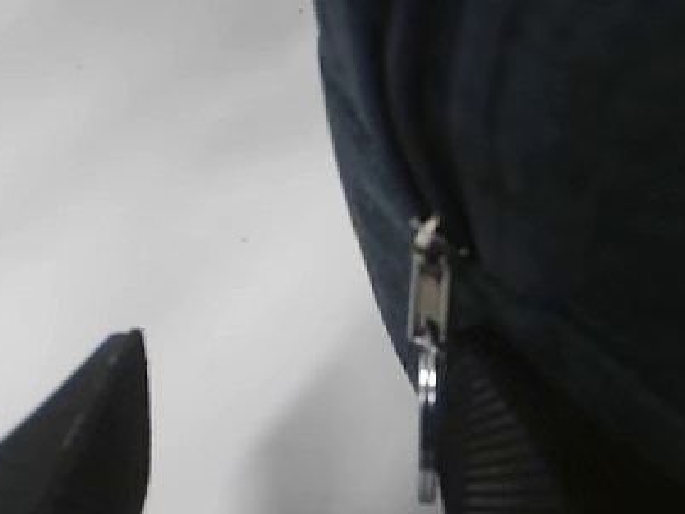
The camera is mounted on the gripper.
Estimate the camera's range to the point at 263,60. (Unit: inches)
10.5
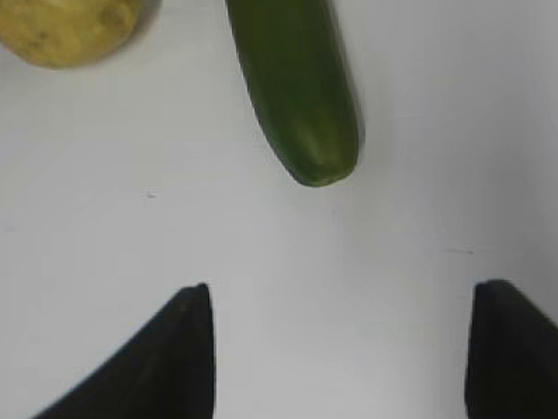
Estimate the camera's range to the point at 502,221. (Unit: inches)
12.8
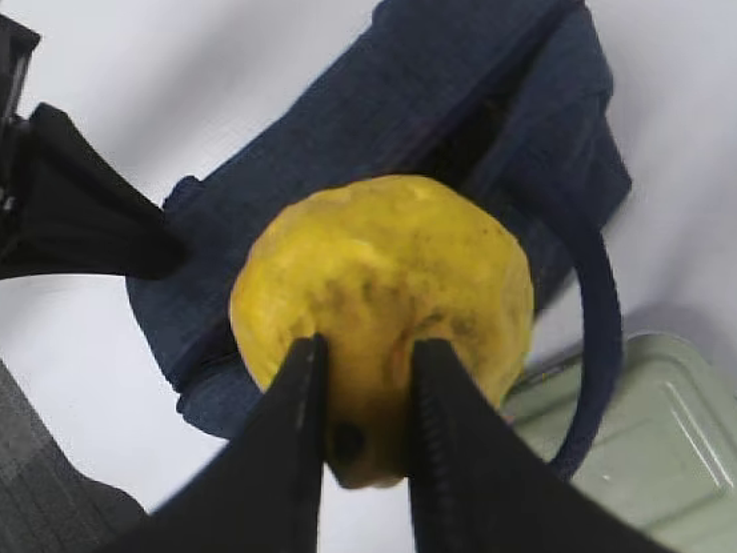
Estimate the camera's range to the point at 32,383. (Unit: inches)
20.2
